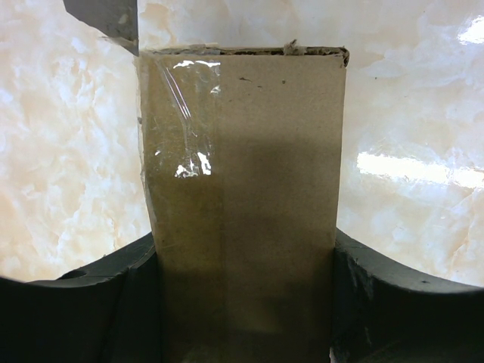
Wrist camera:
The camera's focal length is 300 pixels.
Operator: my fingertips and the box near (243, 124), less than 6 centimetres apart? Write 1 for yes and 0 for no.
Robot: 0
